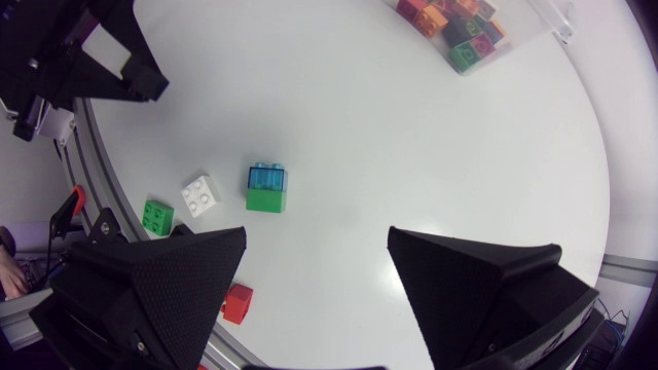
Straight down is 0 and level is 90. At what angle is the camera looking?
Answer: Approximately 3°.
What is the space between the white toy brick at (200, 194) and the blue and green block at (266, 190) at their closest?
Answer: Approximately 0.033 m.
